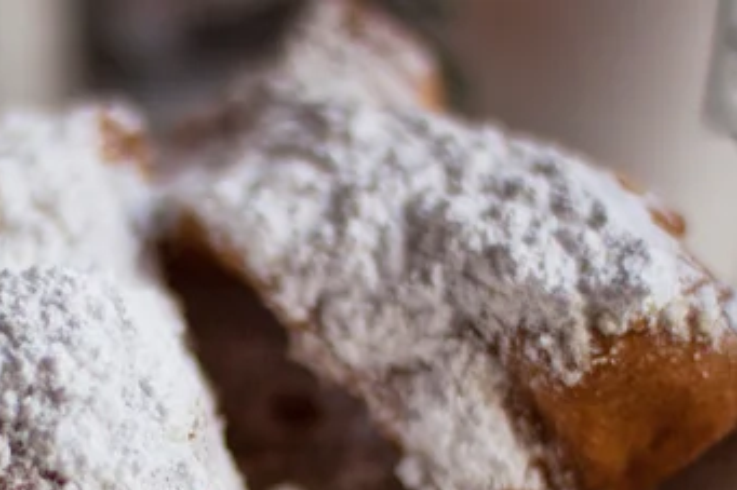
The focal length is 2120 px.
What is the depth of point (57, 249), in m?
0.301
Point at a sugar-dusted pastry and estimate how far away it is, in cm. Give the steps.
Pixel: (487, 309)
Opposite edges: (182, 147), (727, 432)
Apparent size = √((727 − 182)² + (432 − 147)²) = 615 px
Physical size ≈ 8.5 cm
Distance from the camera = focal length × physical size ÷ apparent size = 2120 × 8.5 ÷ 615 = 29.3 cm
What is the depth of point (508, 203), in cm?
29.3
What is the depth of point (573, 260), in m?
0.287
